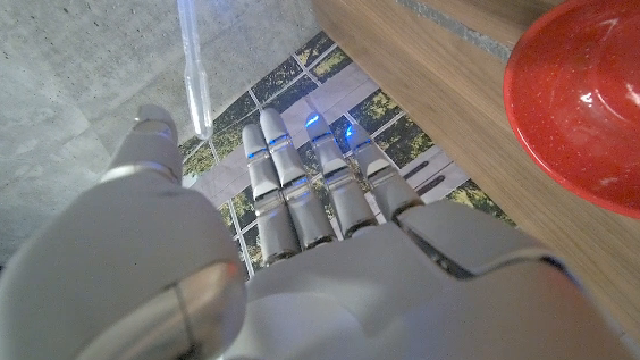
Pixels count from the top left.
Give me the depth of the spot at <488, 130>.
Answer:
386 millimeters
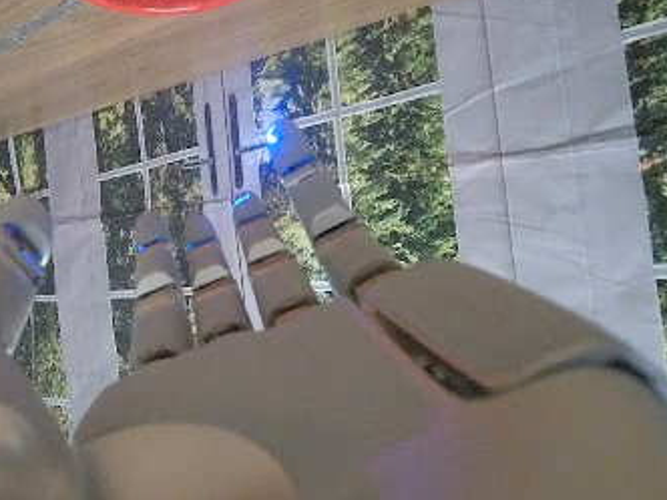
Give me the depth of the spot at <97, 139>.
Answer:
716 millimeters
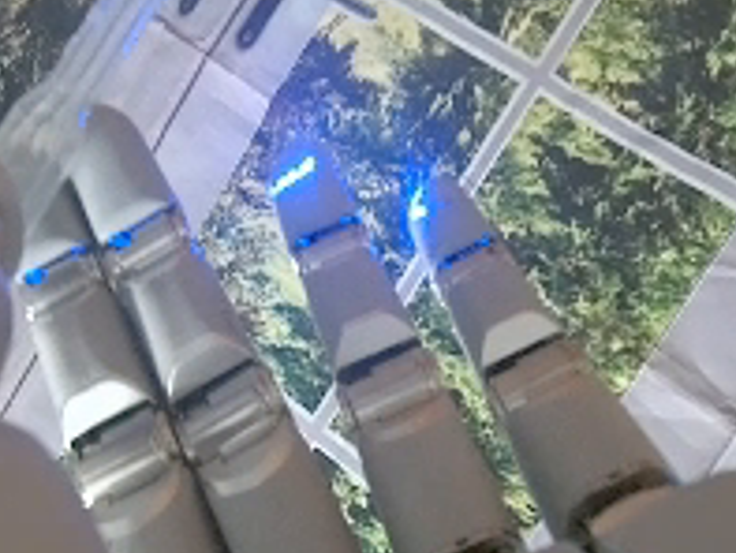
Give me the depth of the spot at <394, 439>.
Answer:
121 millimeters
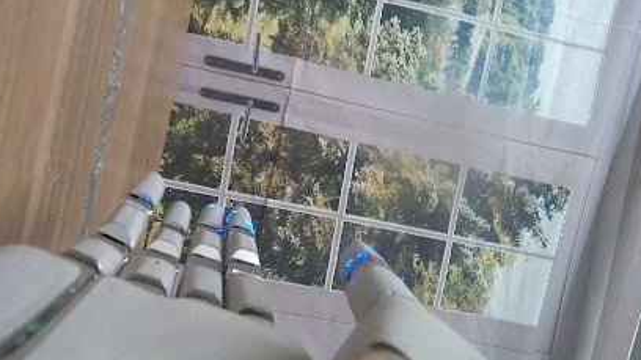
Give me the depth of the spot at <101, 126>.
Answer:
258 millimeters
